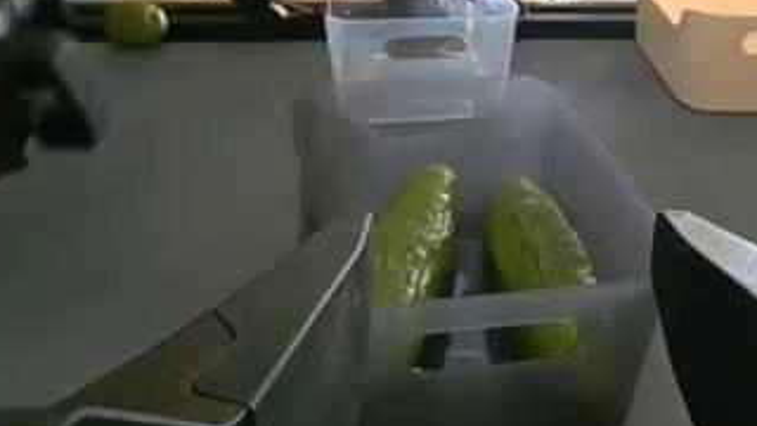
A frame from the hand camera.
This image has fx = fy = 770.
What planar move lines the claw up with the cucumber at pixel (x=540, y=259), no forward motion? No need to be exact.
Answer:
0.02 meters to the right; 0.11 meters down
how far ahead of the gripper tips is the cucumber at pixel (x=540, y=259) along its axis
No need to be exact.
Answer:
0.19 meters
